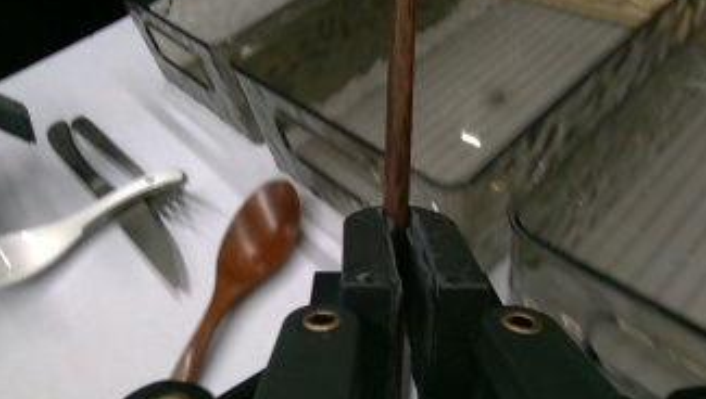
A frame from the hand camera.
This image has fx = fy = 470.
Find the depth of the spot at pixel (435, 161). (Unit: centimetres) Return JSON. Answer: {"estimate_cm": 27.4}
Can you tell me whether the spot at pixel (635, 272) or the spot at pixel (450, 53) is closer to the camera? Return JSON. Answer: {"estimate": "spot at pixel (635, 272)"}
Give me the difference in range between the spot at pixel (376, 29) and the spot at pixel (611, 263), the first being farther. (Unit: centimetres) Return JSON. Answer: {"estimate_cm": 9.5}
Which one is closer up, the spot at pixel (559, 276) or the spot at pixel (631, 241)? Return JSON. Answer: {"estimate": "spot at pixel (559, 276)"}
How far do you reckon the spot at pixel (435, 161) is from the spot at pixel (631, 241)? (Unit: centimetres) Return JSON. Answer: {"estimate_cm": 10.7}
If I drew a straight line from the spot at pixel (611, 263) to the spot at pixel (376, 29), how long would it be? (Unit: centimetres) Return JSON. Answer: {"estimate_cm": 19.6}
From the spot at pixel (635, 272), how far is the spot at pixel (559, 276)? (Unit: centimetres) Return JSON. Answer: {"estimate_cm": 8.8}
